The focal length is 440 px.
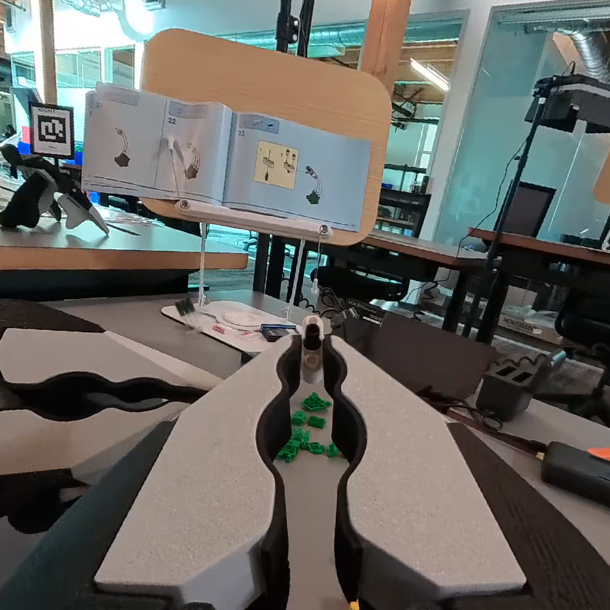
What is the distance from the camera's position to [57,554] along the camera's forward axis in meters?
0.06

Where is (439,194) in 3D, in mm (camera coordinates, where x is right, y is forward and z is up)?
(1196, 4060, 917)

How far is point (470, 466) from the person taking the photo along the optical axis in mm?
79

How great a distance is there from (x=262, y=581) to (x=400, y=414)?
0.05m

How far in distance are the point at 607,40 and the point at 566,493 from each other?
424.1 centimetres

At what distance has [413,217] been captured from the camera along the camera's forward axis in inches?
114.03

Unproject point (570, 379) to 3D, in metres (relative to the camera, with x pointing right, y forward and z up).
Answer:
(1.885, 3.016, -0.548)

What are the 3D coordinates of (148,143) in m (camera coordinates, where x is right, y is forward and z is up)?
(-0.206, 0.631, 0.203)

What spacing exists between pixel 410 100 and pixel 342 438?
216.55 inches

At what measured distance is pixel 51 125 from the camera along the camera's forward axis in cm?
289.5

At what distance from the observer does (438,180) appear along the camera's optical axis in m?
4.08

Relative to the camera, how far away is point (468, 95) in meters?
3.91

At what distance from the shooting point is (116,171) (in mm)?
628

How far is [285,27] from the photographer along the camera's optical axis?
0.84 meters

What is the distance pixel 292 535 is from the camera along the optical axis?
0.27 meters
